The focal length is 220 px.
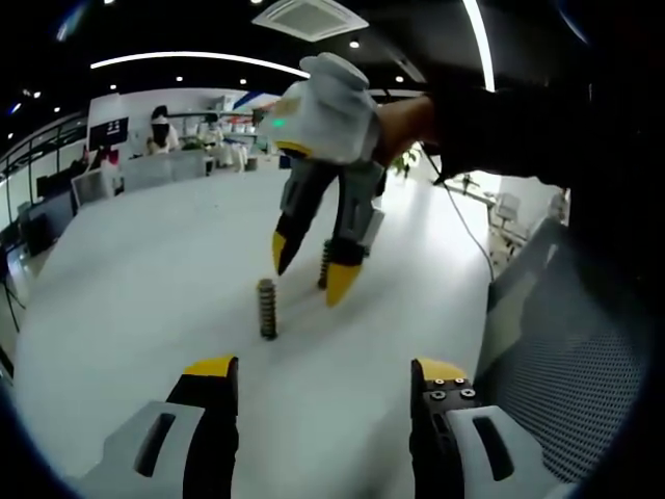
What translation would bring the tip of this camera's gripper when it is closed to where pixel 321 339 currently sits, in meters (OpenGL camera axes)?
(-0.011, -0.016, -0.075)

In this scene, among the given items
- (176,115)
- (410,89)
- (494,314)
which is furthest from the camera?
(410,89)

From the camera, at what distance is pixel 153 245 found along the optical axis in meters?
0.292

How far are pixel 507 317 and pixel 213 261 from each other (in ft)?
1.366

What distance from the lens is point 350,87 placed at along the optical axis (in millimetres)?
106

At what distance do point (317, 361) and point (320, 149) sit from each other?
16.1 centimetres

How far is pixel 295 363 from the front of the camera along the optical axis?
163 millimetres

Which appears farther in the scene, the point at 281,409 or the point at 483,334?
the point at 483,334

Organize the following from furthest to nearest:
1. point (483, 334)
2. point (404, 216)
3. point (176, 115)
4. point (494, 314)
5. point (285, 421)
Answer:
point (176, 115), point (404, 216), point (494, 314), point (483, 334), point (285, 421)

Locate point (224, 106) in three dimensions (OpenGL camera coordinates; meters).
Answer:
(-2.158, 3.084, -3.359)

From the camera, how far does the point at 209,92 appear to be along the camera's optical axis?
3.021 m

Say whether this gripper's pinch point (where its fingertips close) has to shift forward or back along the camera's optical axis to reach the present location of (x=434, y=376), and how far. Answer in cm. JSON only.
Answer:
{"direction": "back", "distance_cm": 2.8}

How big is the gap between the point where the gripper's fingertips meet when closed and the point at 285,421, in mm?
63

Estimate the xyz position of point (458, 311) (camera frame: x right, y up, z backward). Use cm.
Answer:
(16.8, -7.1, -24.6)

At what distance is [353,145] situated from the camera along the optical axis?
13.1 centimetres

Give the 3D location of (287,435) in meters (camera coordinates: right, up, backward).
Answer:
(-0.028, -0.116, -0.107)

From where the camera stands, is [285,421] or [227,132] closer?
[285,421]

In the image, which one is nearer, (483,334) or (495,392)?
(495,392)

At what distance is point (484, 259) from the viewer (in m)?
0.413

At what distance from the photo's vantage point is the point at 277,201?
1.959ft

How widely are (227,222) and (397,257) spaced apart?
33.7 cm

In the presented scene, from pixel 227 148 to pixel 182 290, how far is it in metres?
2.666

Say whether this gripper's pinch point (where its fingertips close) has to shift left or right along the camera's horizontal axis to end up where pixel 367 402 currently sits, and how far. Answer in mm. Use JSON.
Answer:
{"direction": "right", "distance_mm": 24}

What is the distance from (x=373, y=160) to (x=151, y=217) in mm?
539

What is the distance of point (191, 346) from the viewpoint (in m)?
0.153

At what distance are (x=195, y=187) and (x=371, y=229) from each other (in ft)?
2.652

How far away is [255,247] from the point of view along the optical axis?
1.081 feet
